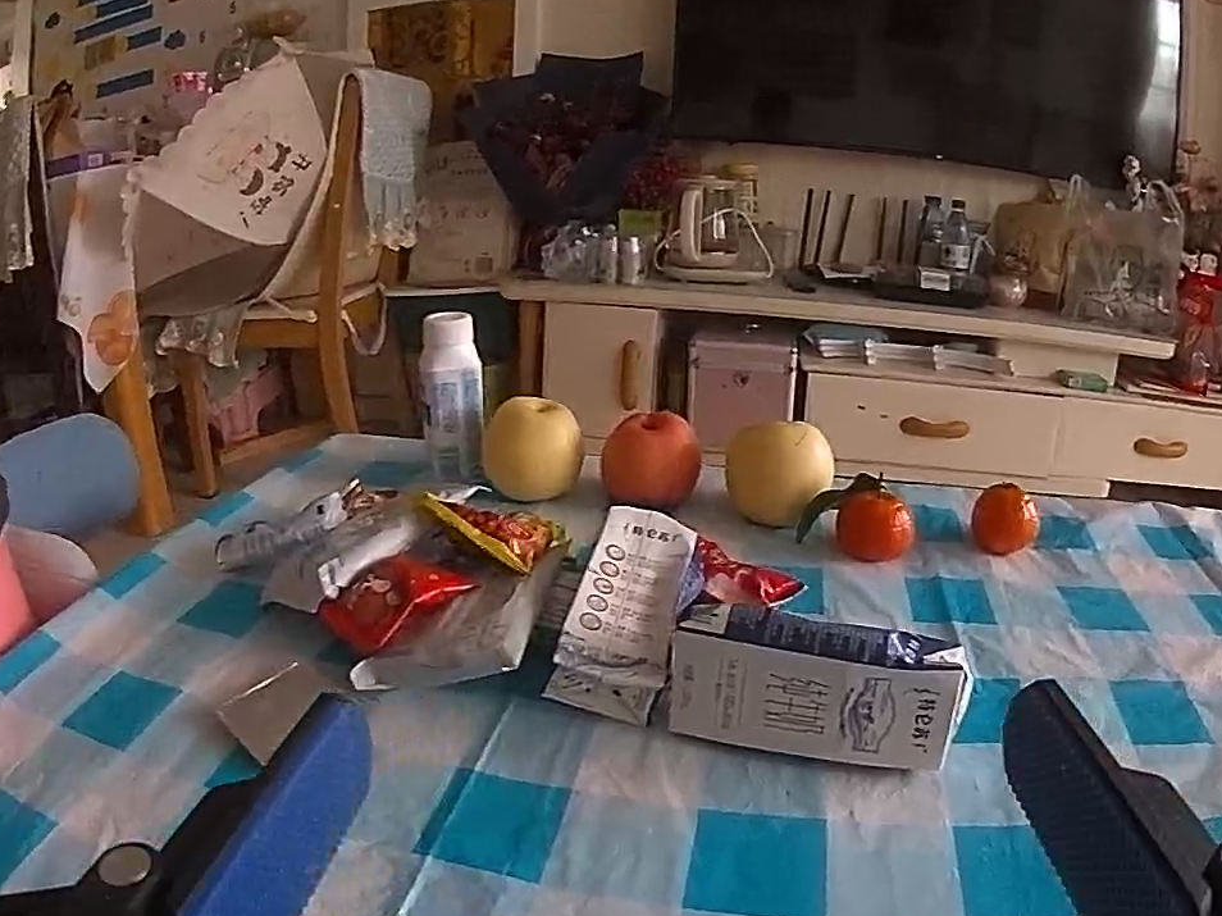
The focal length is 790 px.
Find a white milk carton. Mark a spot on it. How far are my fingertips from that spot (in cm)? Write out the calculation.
Where the fingertips would meet: at (692, 690), depth ~ 12.9 cm
White milk carton: at (820, 697), depth ~ 33.2 cm
Ahead = object depth - fingertip depth = 33.2 - 12.9 = 20.3 cm
Right of the fingertips ~ 5.8 cm
Down from the fingertips ~ 6.2 cm
Total distance = sqrt(ahead**2 + right**2 + down**2) = sqrt(20.3**2 + 5.8**2 + 6.2**2) = 22.0 cm
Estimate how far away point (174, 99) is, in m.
1.329
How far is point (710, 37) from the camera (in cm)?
157.2
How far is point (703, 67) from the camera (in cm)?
160.0
